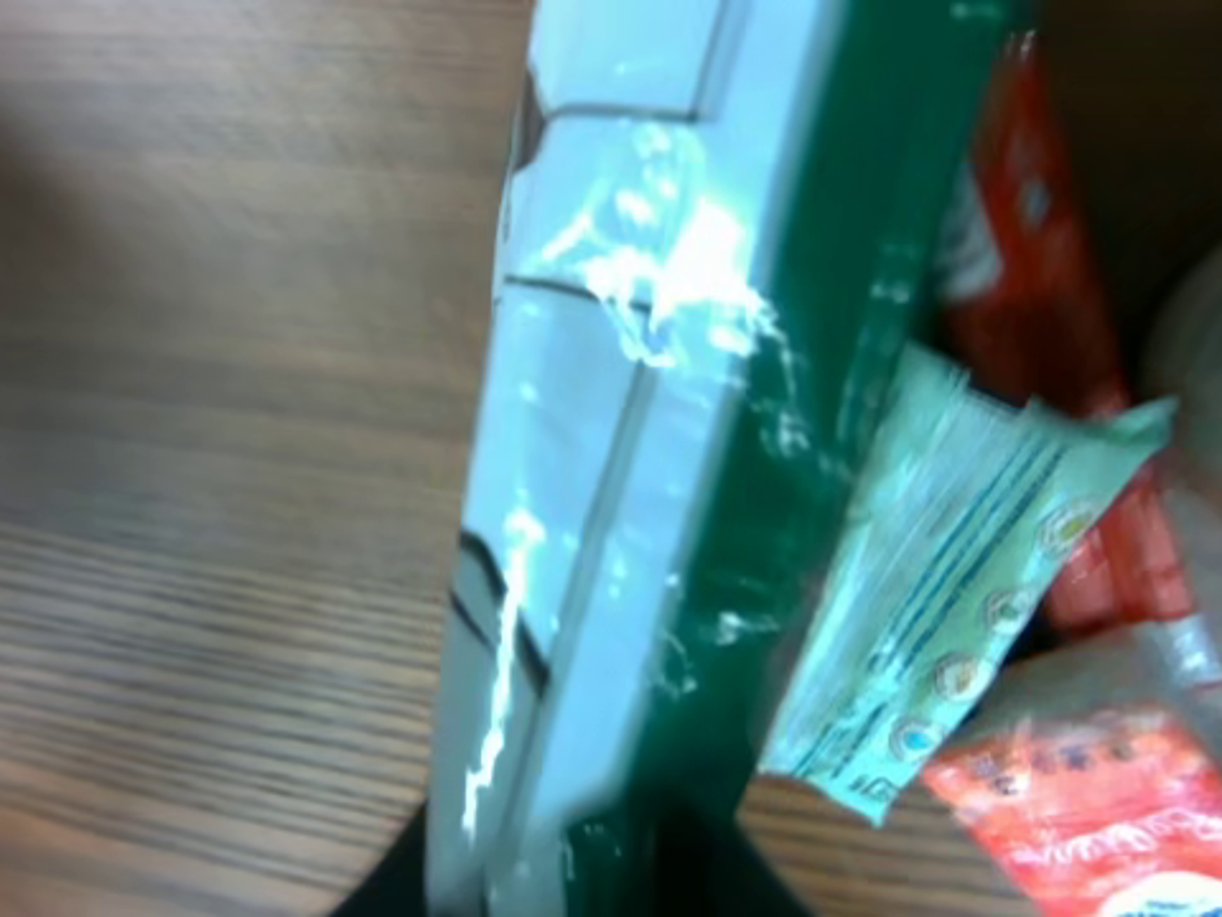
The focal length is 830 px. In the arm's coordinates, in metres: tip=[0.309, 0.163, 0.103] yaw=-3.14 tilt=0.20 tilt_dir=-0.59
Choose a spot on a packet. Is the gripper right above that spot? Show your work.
Packet: pixel (1088, 780)
Going straight down, the gripper lands at: (654, 460)
Error right in the image ≈ 0.086 m
Error up in the image ≈ -0.041 m
Image right, in the arm's axes = (cos(yaw), sin(yaw)) = (cos(-3.14), sin(-3.14)) = (-1.000, -0.002)
Image up, in the arm's axes = (-sin(yaw), cos(yaw)) = (0.002, -1.000)
Move = error right × image right + error up × image up = 0.086 × (-1.000, -0.002) + (-0.041) × (0.002, -1.000) = (-0.086, 0.041) m
New position = tip + move = (0.309, 0.163) + (-0.086, 0.041) = (0.223, 0.204) m
Length of the move = √((-0.086)² + 0.041²) = 0.095 m
Lined up (within 0.02 m)? 0.095 ≥ 0.02, so no
